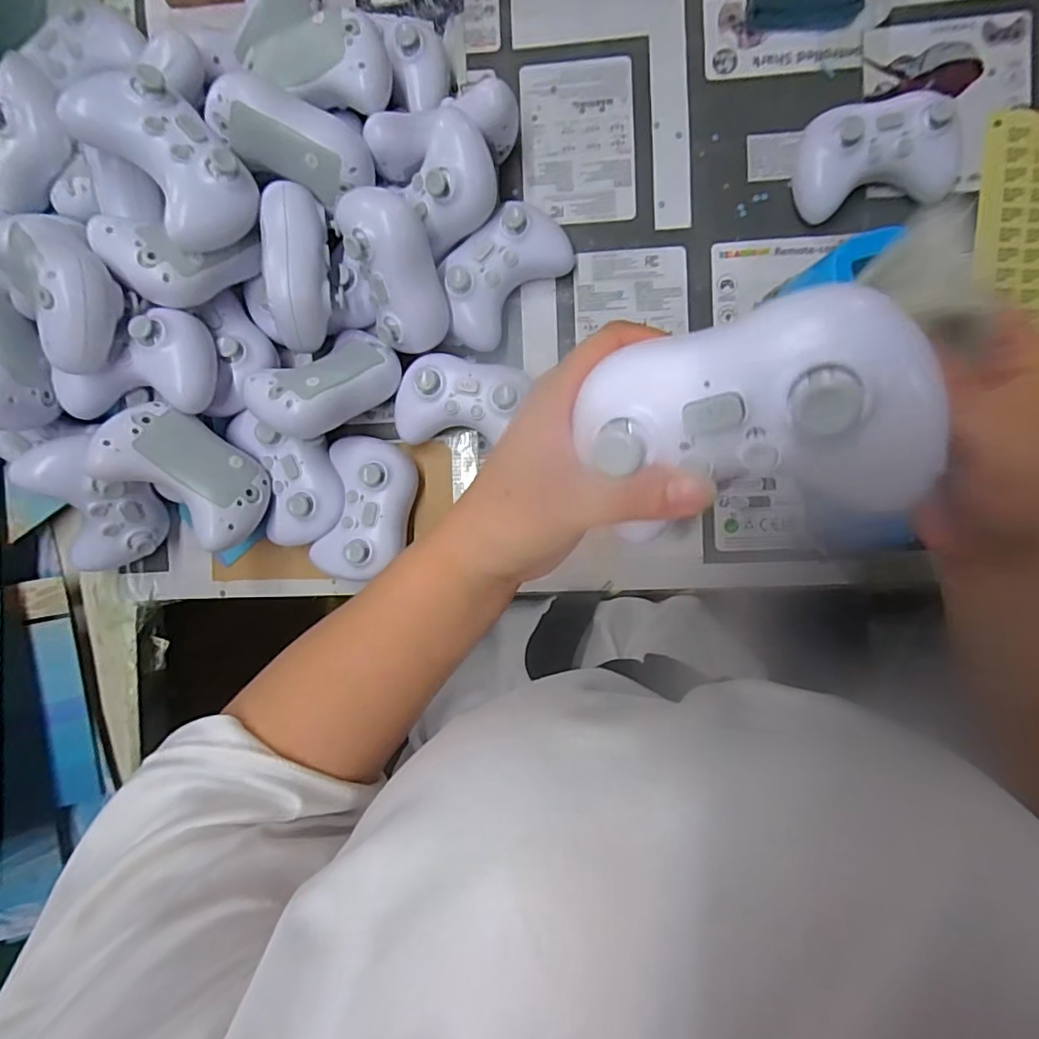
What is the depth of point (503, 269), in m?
0.40
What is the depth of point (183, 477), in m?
0.38
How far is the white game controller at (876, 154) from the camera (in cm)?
40.5
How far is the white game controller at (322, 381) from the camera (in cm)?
40.8
